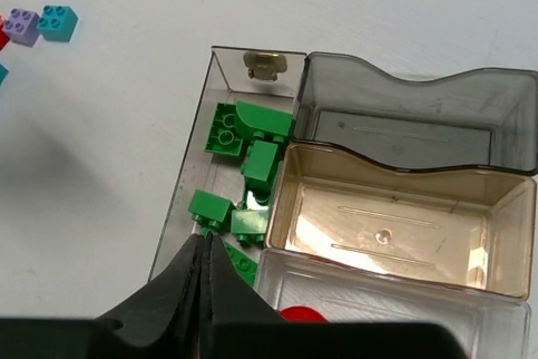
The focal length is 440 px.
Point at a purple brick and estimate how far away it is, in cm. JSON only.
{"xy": [21, 22], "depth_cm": 47.9}
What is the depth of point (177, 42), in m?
0.447
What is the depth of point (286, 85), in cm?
38.3
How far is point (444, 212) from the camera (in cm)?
33.8
